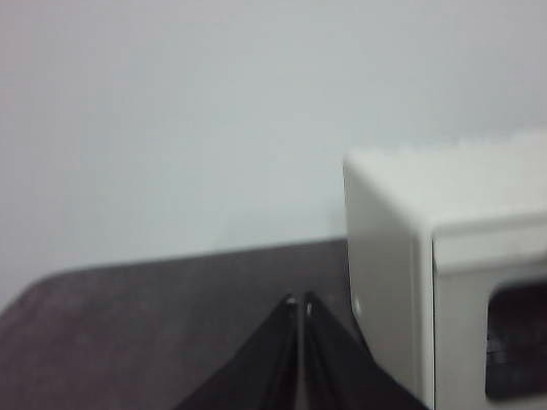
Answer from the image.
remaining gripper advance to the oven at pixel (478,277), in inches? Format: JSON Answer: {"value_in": 4.7}
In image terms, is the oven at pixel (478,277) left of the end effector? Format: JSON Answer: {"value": false}
